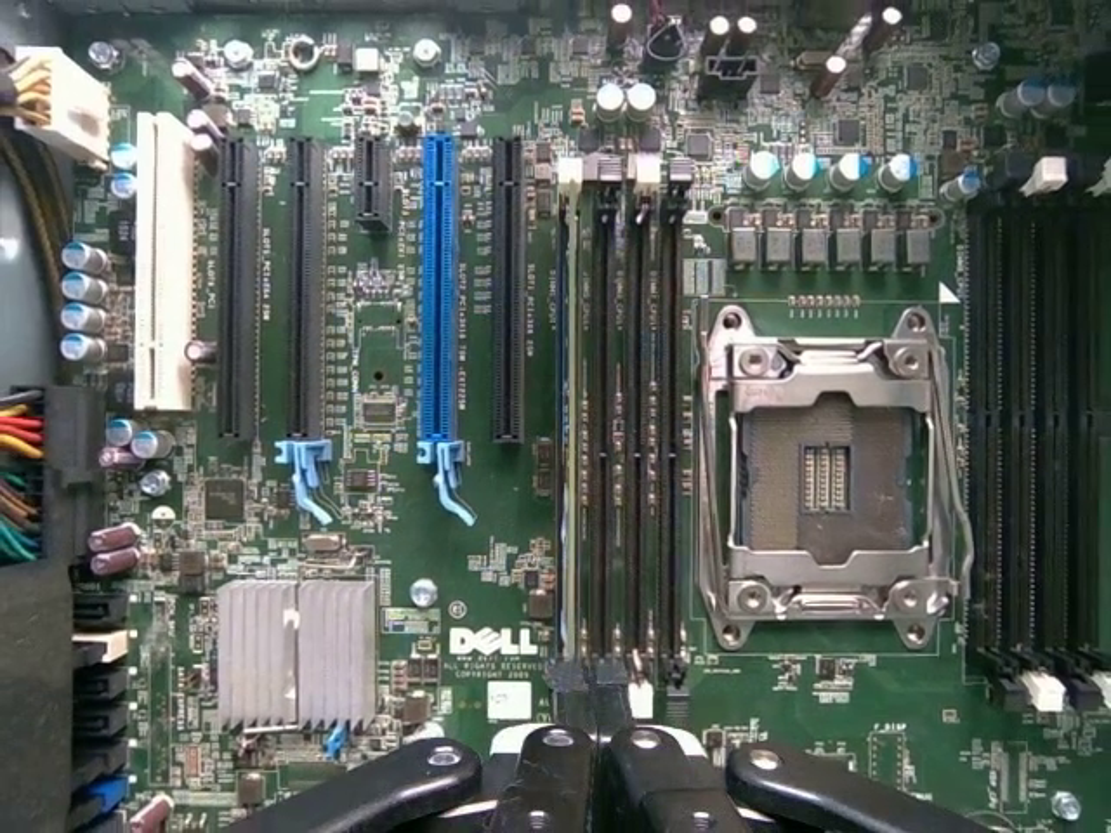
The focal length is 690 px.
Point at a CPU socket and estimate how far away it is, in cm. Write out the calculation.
Position in the image: (827, 452)
Edge pixels: (828, 339), (828, 618)
Size in the image = 618 - 339 = 279 px
Real size ≈ 8.4 cm
Depth = focal length · real size / size in the image = 690 · 8.4 / 279 = 20.8 cm
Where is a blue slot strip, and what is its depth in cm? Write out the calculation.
Position in the image: (438, 443)
Edge pixels: (426, 136), (447, 509)
Size in the image = √((447 - 426)² + (509 - 136)²) = 374 px
Real size ≈ 11.0 cm
Depth = focal length · real size / size in the image = 690 · 11.0 / 374 = 20.3 cm
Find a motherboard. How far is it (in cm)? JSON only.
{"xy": [653, 339], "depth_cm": 21.0}
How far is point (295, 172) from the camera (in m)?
0.20
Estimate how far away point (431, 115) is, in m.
0.21
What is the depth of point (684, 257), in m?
0.21
